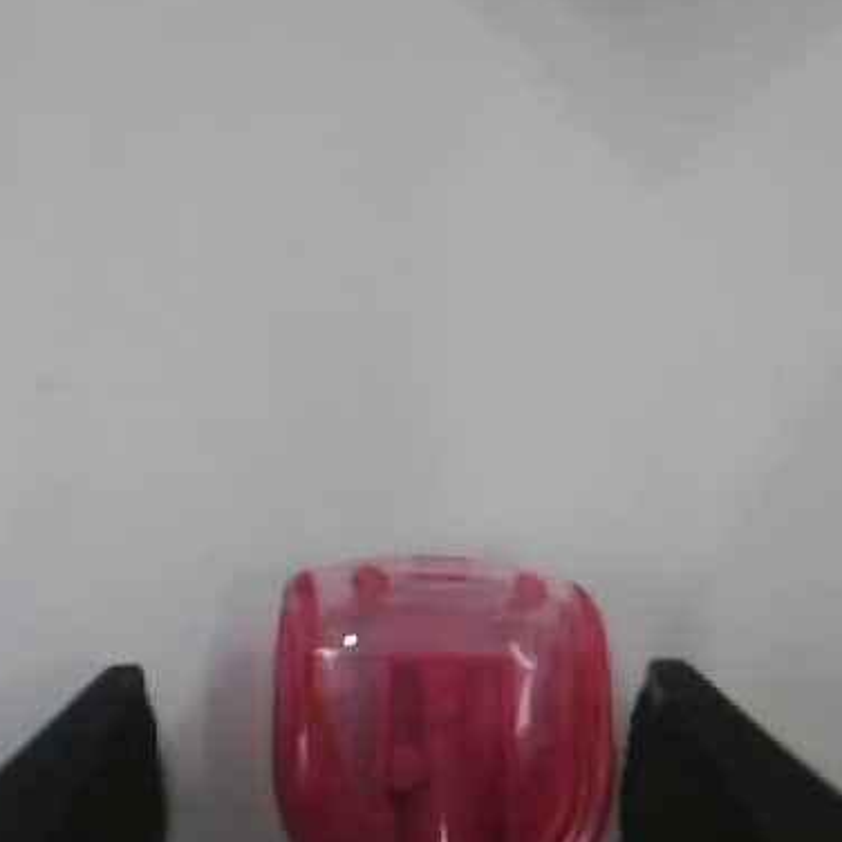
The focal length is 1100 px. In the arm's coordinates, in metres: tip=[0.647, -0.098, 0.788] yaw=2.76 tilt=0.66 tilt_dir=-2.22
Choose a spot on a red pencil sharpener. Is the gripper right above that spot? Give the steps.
Red pencil sharpener: pixel (440, 755)
Going straight down, the gripper lands at: (388, 696)
Offset right in the image ≈ 0.005 m
Offset up in the image ≈ -0.007 m
Image right, in the arm's axes = (cos(yaw), sin(yaw)) = (cos(2.76), sin(2.76)) = (-0.928, 0.372)
Image up, in the arm's axes = (-sin(yaw), cos(yaw)) = (-0.372, -0.928)
Move = offset right × image right + offset up × image up = 0.005 × (-0.928, 0.372) + (-0.007) × (-0.372, -0.928) = (-0.002, 0.008) m
New position = tip + move = (0.647, -0.098) + (-0.002, 0.008) = (0.645, -0.090) m
Length of the move = √((-0.002)² + 0.008²) = 0.008 m
Lined up (within 0.02 m)? 0.008 < 0.02, so yes
